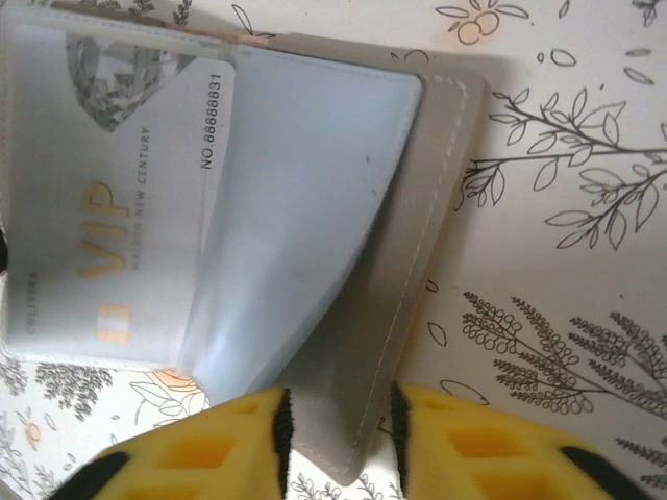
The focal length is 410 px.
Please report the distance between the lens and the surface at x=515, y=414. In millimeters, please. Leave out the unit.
91
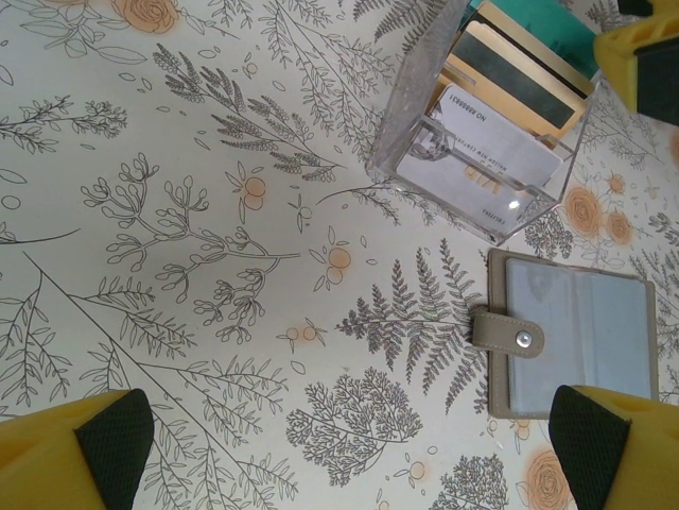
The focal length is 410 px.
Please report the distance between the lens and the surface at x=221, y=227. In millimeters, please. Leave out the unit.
201
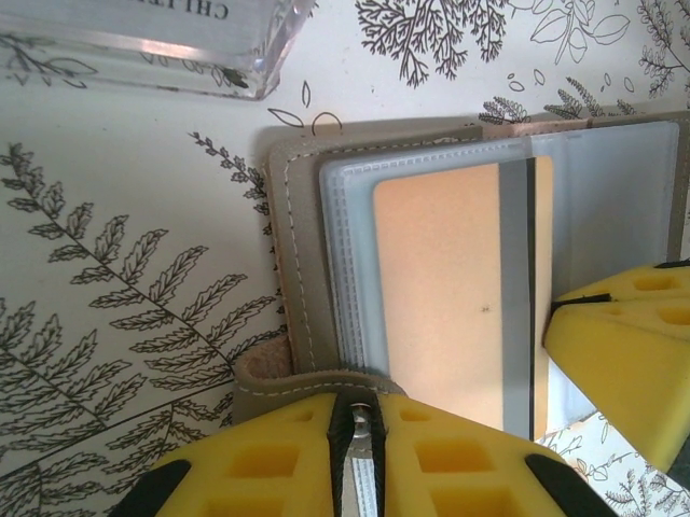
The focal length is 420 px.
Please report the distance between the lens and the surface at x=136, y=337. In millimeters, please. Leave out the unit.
78
